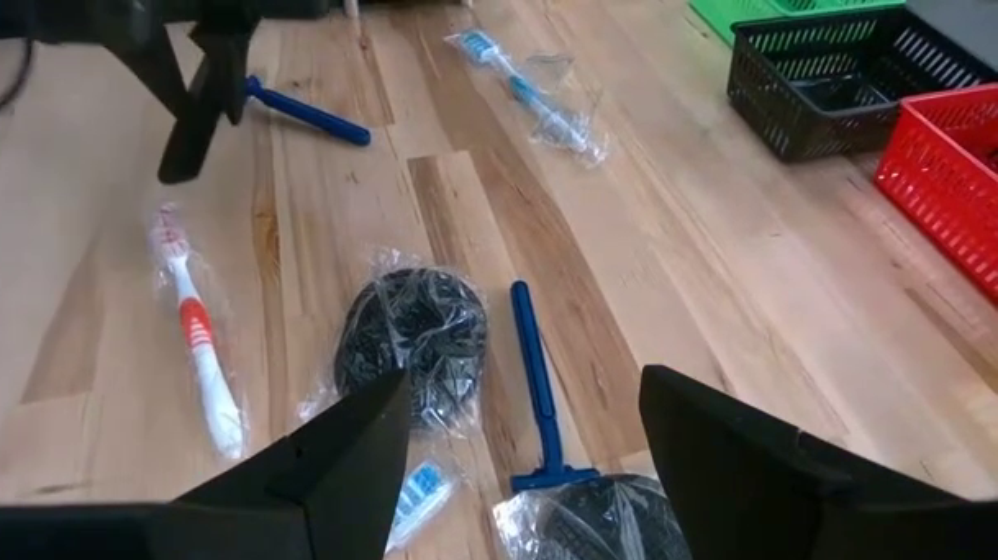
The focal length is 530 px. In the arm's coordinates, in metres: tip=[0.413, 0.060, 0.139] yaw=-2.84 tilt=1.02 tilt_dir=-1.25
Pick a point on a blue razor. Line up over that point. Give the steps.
Blue razor: pixel (533, 385)
Going straight down, the gripper lands at: (515, 546)
Offset right in the image ≈ 0.010 m
Offset up in the image ≈ 0.069 m
Image right, in the arm's axes = (cos(yaw), sin(yaw)) = (cos(-2.84), sin(-2.84)) = (-0.955, -0.297)
Image up, in the arm's axes = (-sin(yaw), cos(yaw)) = (0.297, -0.955)
Move = offset right × image right + offset up × image up = 0.010 × (-0.955, -0.297) + 0.069 × (0.297, -0.955) = (0.011, -0.069) m
New position = tip + move = (0.413, 0.060) + (0.011, -0.069) = (0.424, -0.009) m
Length of the move = √(0.011² + (-0.069)²) = 0.070 m
Lined up to begin with (within 0.02 m)? 0.070 ≥ 0.02, so no
